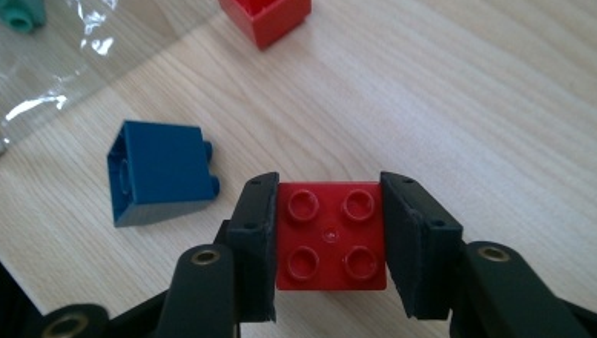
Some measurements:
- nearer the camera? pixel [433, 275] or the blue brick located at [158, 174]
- pixel [433, 275]
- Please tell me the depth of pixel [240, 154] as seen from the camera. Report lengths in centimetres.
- 14.5 centimetres
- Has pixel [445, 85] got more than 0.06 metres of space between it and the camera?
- yes
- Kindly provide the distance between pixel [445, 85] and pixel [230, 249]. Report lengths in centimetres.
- 12.5 centimetres
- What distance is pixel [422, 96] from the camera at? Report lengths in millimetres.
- 148 millimetres
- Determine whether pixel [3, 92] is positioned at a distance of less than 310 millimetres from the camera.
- yes
